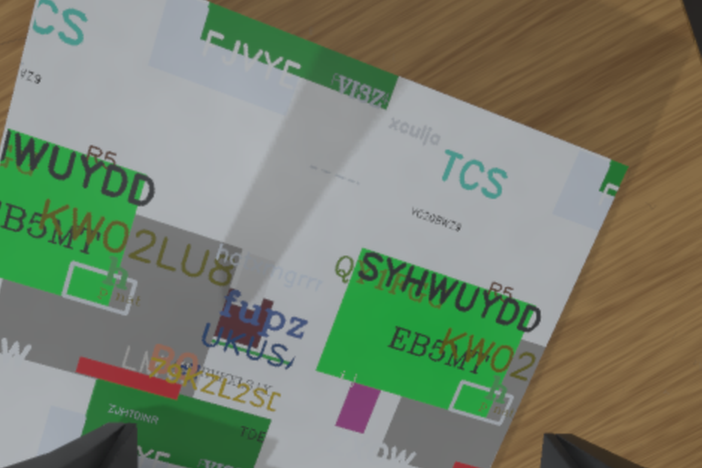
In the gripper frame, the vertical correction needed to align with the book is 43 millimeters up.
For the TCP to aim directly at the point at (463, 44), the required in-plane correction is 33 millimeters to the right and 96 millimeters up.
To be level with the book, the gripper must still advance 19 millimeters.
